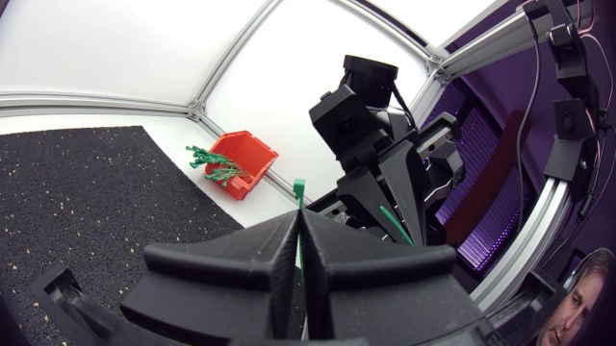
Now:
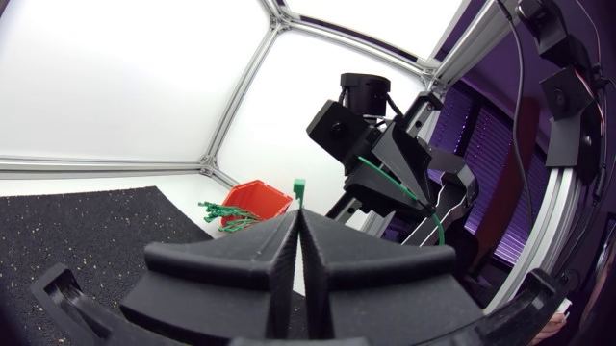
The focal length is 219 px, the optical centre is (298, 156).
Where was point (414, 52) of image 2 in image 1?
[425, 38]
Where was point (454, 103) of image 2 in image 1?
[448, 96]
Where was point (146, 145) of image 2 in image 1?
[137, 83]
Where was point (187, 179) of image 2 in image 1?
[173, 121]
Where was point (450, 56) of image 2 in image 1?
[461, 51]
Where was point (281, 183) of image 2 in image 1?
[268, 137]
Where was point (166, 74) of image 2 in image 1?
[170, 11]
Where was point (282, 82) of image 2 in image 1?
[286, 37]
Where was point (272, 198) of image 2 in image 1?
[259, 151]
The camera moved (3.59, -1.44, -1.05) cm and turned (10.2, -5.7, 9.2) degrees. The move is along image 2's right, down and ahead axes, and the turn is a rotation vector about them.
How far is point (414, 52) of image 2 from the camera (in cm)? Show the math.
Match in image 1: (425, 38)
Lens distortion: too large to triangulate
Estimated depth ≈ 65.5 cm
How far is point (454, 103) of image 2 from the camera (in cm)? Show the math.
Match in image 1: (448, 96)
Lens distortion: too large to triangulate
Estimated depth ≈ 219.7 cm
